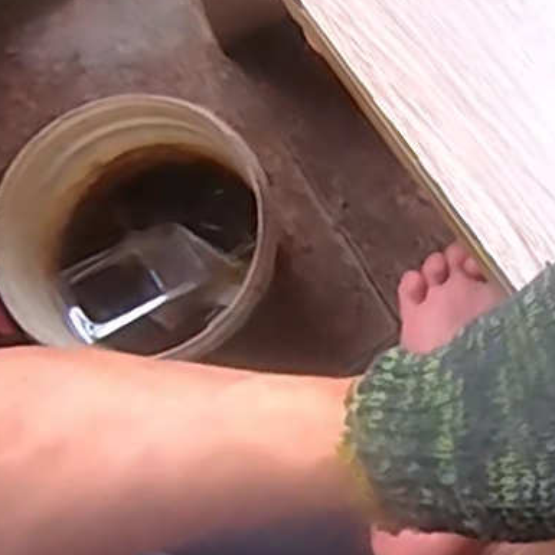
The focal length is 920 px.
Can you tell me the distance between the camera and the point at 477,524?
0.905ft

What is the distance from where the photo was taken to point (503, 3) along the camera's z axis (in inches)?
14.33

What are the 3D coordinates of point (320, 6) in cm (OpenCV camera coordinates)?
(1.8, -11.2, 37.1)

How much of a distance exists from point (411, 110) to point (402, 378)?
11.8 cm

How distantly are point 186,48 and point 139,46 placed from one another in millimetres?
61

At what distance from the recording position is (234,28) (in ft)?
3.78

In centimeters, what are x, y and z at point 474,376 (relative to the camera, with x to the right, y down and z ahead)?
(5.9, 2.9, 27.8)

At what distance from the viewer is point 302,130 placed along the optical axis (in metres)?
1.14

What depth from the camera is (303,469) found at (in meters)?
0.31

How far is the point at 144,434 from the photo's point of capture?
336 millimetres

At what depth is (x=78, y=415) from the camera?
13.84 inches

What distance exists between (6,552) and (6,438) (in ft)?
0.13

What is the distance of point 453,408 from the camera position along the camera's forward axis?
0.908ft

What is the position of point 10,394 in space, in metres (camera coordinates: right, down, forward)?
(-0.095, 0.040, 0.359)

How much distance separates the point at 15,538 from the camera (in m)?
0.35
